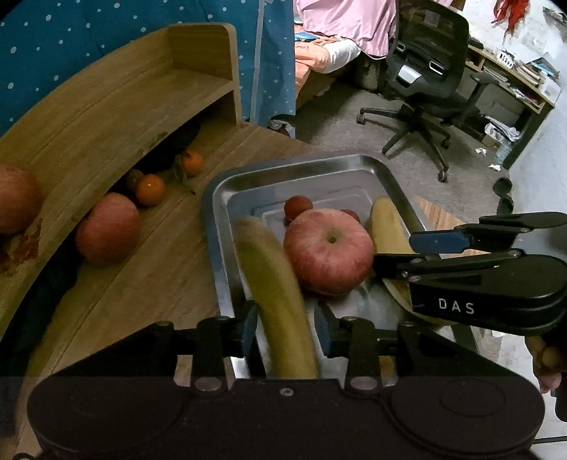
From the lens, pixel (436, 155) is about 1.287 meters away.
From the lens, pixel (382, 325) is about 0.200 meters away.
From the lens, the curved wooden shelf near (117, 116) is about 0.223 meters away.
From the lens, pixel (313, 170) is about 0.271 meters away.
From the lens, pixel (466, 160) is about 1.441 meters away.
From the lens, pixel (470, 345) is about 0.179 meters away.
